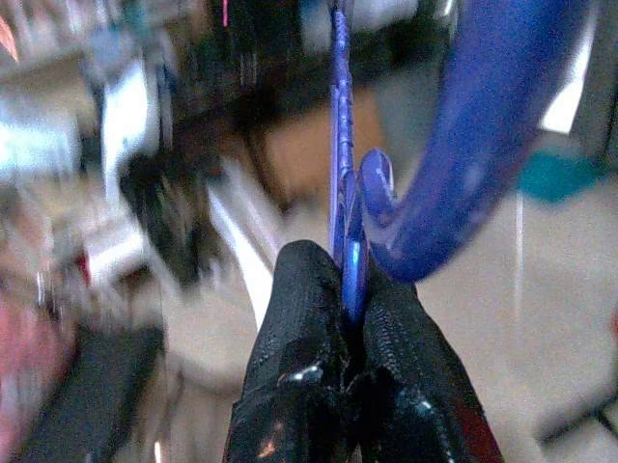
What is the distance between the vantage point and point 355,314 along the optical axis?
0.07 meters

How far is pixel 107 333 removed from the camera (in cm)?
91.4

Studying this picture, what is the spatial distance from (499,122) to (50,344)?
103.9cm

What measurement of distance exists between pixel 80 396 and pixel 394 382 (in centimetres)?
95.9

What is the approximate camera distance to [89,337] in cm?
92.7

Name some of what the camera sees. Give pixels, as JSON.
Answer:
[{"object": "blue hanger", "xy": [482, 125]}]

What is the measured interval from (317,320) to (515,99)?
4.3cm

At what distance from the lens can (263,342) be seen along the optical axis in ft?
0.21

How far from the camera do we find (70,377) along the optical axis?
2.792ft

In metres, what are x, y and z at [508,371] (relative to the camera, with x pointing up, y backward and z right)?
(-0.328, -0.878, 0.447)

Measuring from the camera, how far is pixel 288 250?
0.09 metres

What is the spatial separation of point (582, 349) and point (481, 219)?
103.8 centimetres

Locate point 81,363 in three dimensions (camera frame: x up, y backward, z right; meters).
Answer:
(-0.307, -0.868, -0.523)

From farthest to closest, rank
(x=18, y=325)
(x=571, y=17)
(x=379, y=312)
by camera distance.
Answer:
1. (x=18, y=325)
2. (x=379, y=312)
3. (x=571, y=17)

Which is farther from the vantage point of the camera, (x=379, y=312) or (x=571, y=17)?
(x=379, y=312)

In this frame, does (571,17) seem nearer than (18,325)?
Yes

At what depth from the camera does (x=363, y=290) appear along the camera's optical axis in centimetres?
7.3

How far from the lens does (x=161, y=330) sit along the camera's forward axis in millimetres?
886
